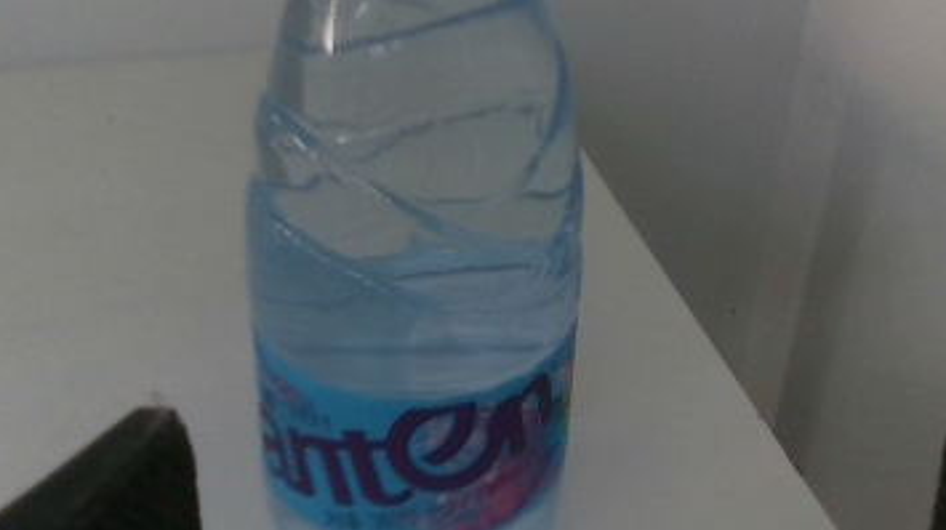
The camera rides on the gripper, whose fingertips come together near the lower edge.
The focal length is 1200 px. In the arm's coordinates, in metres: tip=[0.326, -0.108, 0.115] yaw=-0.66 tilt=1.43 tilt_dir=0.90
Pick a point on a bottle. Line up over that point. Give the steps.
Bottle: at (417, 206)
Where the gripper would land: below the image
Gap right in the image ≈ -0.019 m
Gap up in the image ≈ 0.094 m
Image right, in the arm's axes = (cos(yaw), sin(yaw)) = (cos(-0.66), sin(-0.66)) = (0.790, -0.613)
Image up, in the arm's axes = (-sin(yaw), cos(yaw)) = (0.613, 0.790)
Move = gap right * image right + gap up * image up = -0.019 * (0.790, -0.613) + 0.094 * (0.613, 0.790) = (0.043, 0.086) m
Target = tip + move = (0.326, -0.108) + (0.043, 0.086) = (0.369, -0.022) m
Length of the move = sqrt(0.043^2 + 0.086^2) = 0.096 m
Lined up before moving (within 0.02 m)? 0.096 >= 0.02, so no
